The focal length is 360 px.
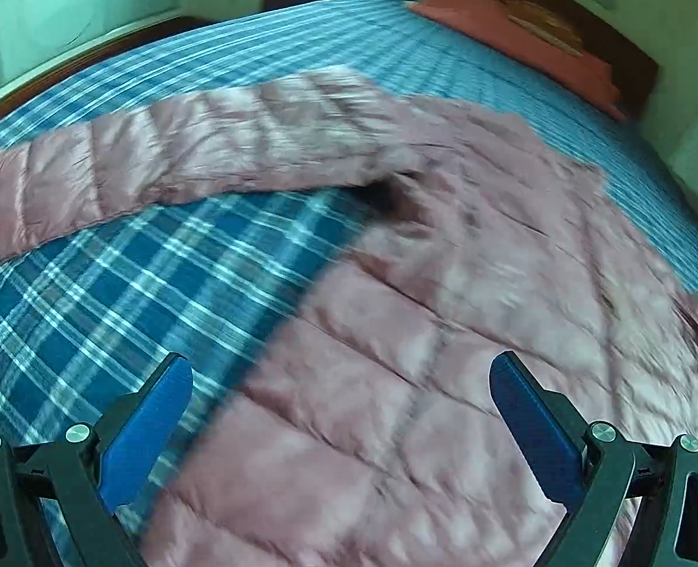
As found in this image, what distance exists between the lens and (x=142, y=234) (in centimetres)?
21.3

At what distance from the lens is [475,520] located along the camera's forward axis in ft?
0.514

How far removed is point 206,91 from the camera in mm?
313

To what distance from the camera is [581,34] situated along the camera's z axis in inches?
44.68

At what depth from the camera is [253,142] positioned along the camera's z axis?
0.926 ft

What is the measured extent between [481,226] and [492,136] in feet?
0.583

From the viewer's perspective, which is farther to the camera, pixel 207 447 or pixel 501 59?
pixel 501 59

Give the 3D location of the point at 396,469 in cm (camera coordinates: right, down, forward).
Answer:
(2.5, 9.8, 16.9)

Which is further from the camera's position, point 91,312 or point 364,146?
point 364,146

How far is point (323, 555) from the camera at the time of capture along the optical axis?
0.436 ft

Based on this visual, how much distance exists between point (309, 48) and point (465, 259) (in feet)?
1.516

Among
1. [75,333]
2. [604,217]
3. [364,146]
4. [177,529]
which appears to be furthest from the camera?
[604,217]

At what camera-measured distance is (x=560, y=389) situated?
0.221 metres

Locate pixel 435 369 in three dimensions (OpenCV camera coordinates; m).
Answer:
(0.052, 0.053, 0.210)

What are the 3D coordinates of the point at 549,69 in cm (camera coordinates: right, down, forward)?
(75.9, -78.1, 100.7)

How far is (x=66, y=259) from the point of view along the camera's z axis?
0.602ft

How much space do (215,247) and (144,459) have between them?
0.171m

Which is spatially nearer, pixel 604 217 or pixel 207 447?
pixel 207 447

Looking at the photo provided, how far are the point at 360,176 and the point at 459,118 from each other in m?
0.206

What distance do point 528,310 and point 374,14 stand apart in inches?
37.48

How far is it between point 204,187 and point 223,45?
346 mm

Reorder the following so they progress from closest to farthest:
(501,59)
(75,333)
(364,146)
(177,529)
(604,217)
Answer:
(177,529) → (75,333) → (364,146) → (604,217) → (501,59)

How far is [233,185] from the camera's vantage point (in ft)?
0.835
